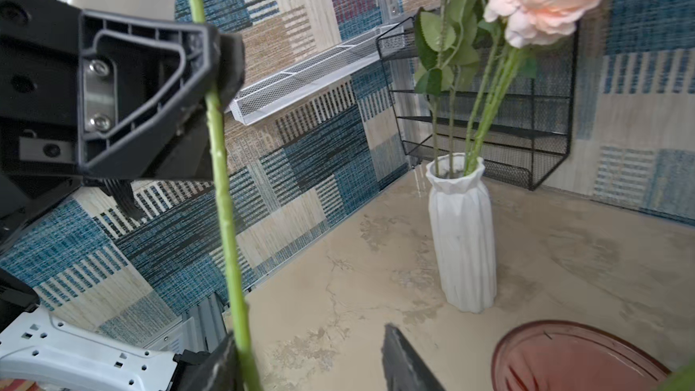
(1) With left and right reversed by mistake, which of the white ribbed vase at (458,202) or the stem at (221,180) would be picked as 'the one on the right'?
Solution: the stem
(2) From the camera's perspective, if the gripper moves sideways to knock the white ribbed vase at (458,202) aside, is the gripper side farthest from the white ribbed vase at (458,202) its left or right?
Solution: left
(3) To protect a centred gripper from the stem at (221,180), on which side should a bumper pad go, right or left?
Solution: left
